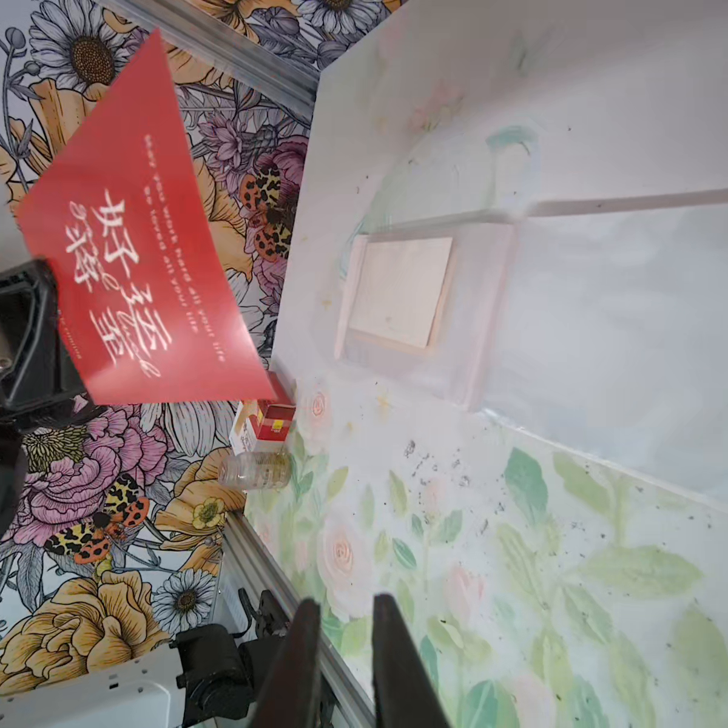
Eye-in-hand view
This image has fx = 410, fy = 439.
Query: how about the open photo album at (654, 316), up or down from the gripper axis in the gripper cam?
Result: up
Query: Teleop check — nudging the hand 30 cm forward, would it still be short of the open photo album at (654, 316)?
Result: no
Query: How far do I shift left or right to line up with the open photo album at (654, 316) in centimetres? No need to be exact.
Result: 18 cm to the right
